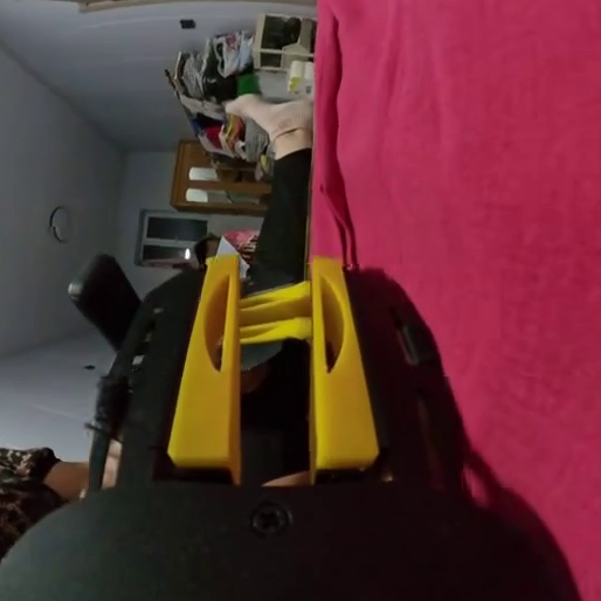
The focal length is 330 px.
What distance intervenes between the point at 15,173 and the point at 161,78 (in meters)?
1.991

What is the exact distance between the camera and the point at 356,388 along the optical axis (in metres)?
0.076

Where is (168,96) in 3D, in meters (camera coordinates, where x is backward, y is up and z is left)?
(-3.222, 2.429, 1.557)

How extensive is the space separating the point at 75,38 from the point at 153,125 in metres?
1.987

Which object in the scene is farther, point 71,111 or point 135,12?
point 71,111

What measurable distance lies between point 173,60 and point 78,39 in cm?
100.3

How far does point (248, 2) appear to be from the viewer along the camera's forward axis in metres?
1.840

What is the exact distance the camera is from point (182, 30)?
2.141 m

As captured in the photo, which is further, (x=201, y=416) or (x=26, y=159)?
(x=26, y=159)

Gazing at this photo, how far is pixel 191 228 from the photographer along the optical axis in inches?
198.35

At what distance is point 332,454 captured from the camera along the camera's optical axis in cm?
6.4

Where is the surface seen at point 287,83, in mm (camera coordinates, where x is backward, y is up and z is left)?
(-2281, 1747, 86)

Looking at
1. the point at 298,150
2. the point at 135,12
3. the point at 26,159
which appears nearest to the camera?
the point at 298,150

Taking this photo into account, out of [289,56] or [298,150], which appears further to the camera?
[289,56]

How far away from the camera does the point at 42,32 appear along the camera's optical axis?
1739 mm

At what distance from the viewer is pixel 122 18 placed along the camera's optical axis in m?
1.858

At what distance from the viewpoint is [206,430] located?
0.065m

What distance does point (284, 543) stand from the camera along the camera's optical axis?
0.146 ft

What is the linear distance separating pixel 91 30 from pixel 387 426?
3623 mm

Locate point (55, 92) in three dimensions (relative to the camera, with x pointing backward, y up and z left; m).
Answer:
(-2.789, 2.526, 3.020)

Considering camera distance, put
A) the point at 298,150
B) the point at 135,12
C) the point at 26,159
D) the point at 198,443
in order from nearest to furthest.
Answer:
the point at 198,443 → the point at 298,150 → the point at 135,12 → the point at 26,159
